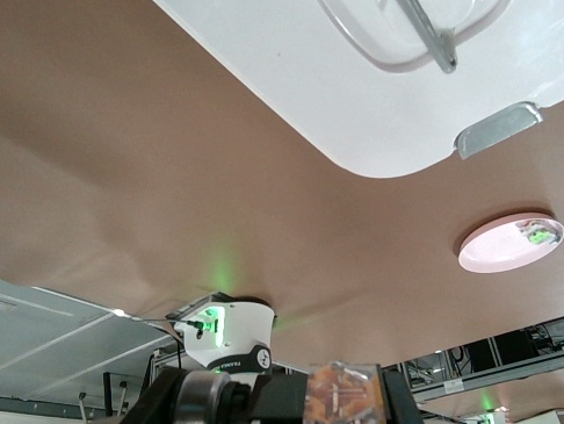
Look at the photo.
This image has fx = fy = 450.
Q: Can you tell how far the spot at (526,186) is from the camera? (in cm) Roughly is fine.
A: 66
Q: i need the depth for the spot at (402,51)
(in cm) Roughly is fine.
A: 28
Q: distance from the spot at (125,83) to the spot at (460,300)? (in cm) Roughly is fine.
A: 85
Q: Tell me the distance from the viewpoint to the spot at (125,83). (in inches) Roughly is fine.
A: 19
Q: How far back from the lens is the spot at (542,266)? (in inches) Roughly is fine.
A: 35
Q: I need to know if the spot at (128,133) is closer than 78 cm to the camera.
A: yes
